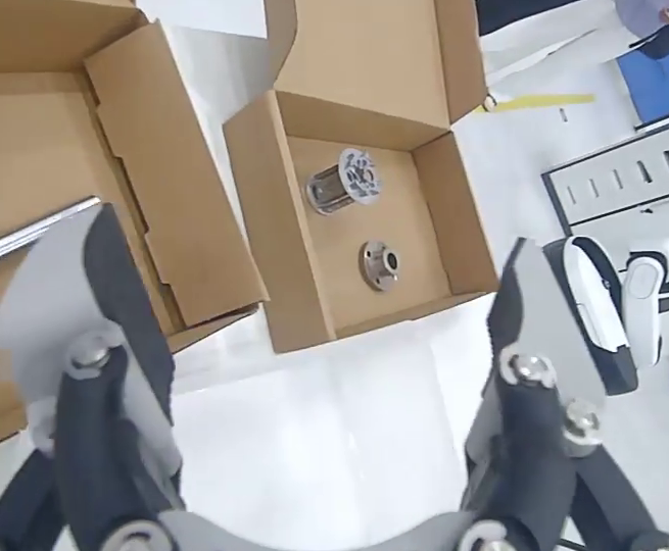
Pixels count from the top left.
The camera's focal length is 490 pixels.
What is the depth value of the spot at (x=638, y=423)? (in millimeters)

About 3305 mm.

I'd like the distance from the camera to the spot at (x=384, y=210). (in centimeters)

About 61 cm.

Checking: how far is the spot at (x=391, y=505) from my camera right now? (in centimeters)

About 49 cm.

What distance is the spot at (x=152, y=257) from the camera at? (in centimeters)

About 34 cm.

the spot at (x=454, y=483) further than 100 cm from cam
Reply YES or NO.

NO.

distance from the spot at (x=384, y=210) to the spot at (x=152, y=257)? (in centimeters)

About 33 cm.

